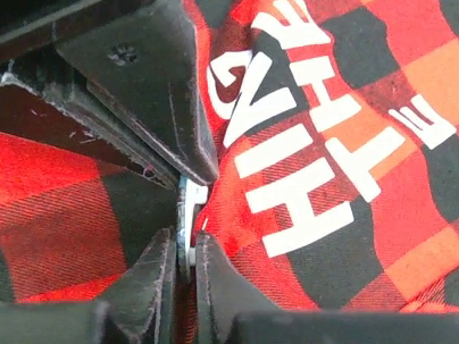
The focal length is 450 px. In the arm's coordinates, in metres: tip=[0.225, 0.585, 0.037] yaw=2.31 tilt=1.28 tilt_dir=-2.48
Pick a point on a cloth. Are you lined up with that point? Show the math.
Cloth: at (380, 56)
Going straight down, the gripper lands at: (187, 244)
Error right in the picture ≈ 0.092 m
Error up in the picture ≈ 0.099 m
Picture right, in the arm's axes = (cos(yaw), sin(yaw)) = (cos(2.31), sin(2.31)) = (-0.674, 0.739)
Picture up, in the arm's axes = (-sin(yaw), cos(yaw)) = (-0.739, -0.674)
Move = error right × picture right + error up × picture up = 0.092 × (-0.674, 0.739) + 0.099 × (-0.739, -0.674) = (-0.135, 0.001) m
New position = tip + move = (0.225, 0.585) + (-0.135, 0.001) = (0.090, 0.586) m
Length of the move = √((-0.135)² + 0.001²) = 0.135 m
Lined up (within 0.02 m)? 0.135 ≥ 0.02, so no
